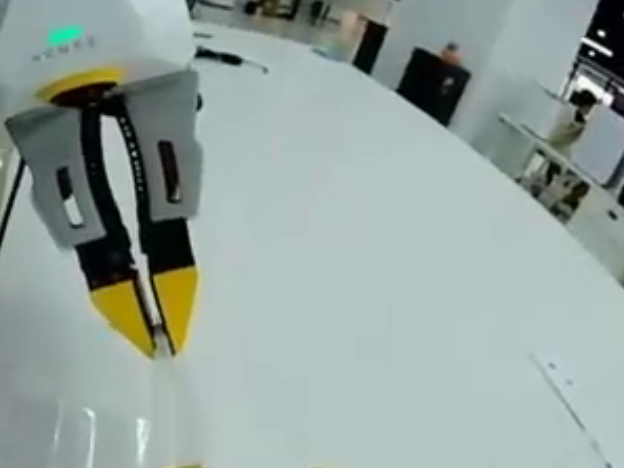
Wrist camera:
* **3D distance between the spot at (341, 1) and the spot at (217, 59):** 5.259 m
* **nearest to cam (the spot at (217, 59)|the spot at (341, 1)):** The spot at (217, 59)
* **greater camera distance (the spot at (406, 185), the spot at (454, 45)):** The spot at (454, 45)
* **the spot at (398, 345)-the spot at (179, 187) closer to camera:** The spot at (179, 187)
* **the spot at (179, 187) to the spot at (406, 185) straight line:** 0.673 m
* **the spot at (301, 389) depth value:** 0.350 m
